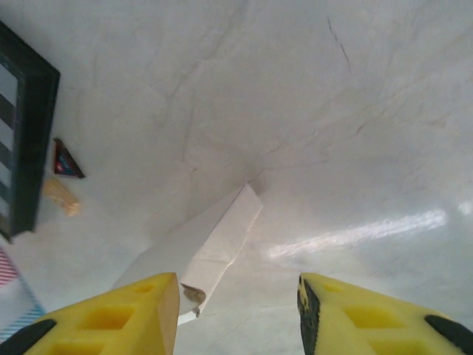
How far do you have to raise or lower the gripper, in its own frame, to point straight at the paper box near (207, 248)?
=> The up/down offset of the paper box near (207, 248) from the tool axis, in the end effector's frame, is 6.1 centimeters down.
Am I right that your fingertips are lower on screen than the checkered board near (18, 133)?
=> Yes.
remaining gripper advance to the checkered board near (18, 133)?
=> Roughly 30.5 centimeters ahead of the tips.
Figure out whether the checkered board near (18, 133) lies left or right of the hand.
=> I'm going with left.
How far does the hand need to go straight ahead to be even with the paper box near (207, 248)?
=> That'd be 9.3 centimeters.
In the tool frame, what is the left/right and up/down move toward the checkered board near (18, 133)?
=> The gripper should go 29.2 centimeters left and 4.4 centimeters down.
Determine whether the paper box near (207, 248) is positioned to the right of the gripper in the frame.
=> no
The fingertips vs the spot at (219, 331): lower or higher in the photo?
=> The fingertips are higher in the photo.
